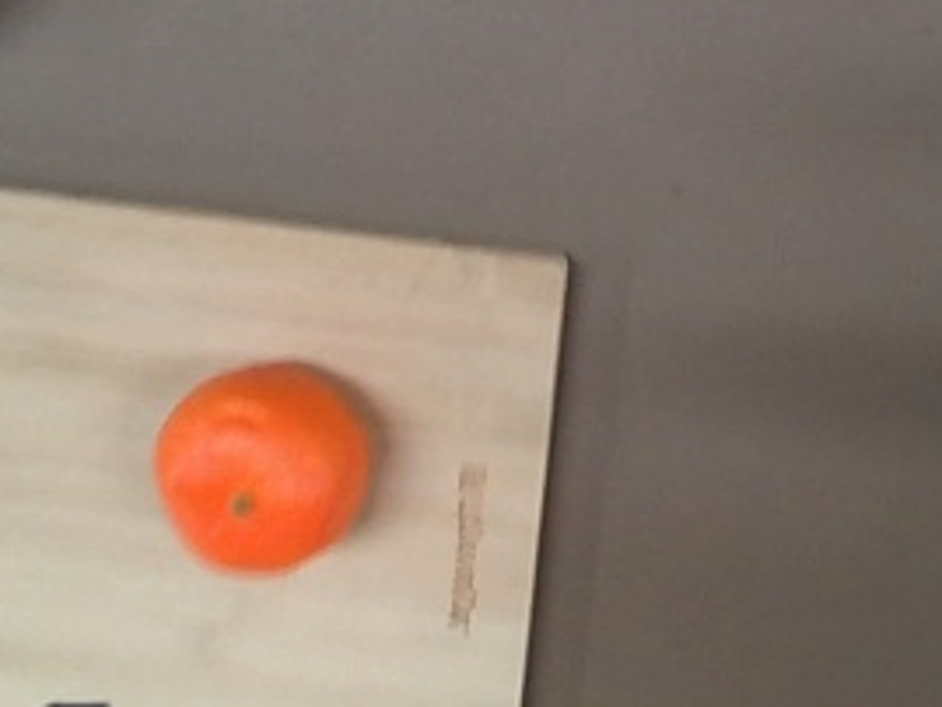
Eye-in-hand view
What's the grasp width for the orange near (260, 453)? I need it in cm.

7.4 centimeters

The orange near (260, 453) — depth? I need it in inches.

18.4 inches

